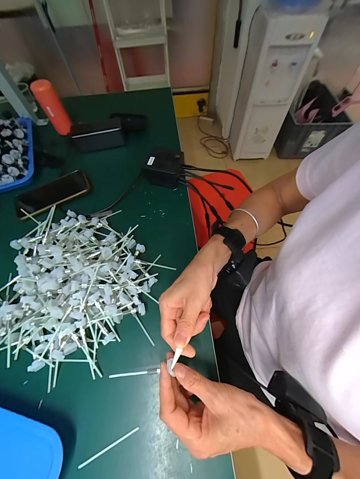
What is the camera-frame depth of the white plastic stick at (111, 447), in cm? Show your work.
Opposite edges: (77, 468), (139, 427)
Actual size across the view ≈ 9.4 cm
Apparent size = sqrt((139 - 77)^2 + (468 - 427)^2) = 74 px
Focal length ≈ 190 px
Depth = focal length * actual size / apparent size = 190 * 9.4 / 74 = 24.1 cm
